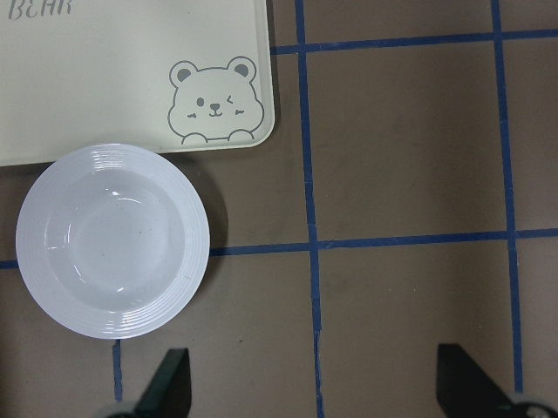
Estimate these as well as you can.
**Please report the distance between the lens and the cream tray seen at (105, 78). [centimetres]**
49.0 centimetres

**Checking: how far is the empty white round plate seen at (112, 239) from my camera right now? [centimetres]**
48.5 centimetres

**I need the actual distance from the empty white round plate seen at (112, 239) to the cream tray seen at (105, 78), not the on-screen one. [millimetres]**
196 millimetres

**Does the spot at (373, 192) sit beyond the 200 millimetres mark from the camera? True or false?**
true

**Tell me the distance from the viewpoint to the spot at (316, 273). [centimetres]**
48.8 centimetres

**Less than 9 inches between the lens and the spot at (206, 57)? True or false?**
false

